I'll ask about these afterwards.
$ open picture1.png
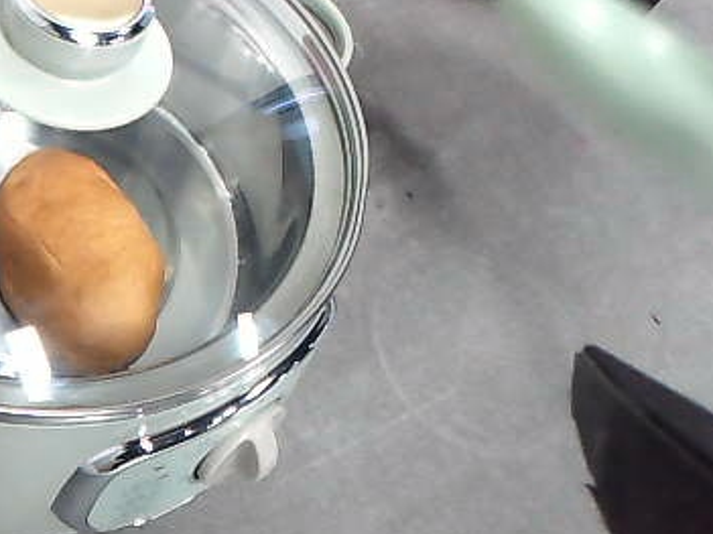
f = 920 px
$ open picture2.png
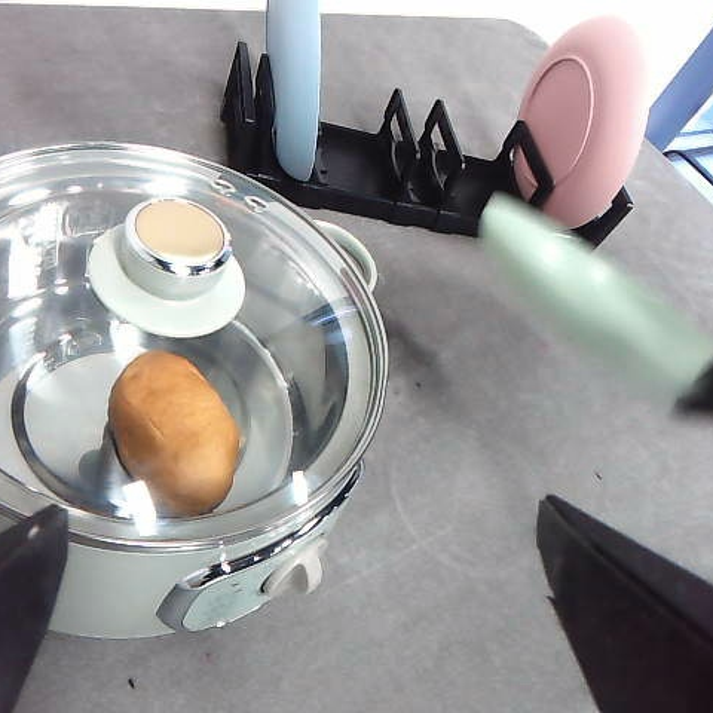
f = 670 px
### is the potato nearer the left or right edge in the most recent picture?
left

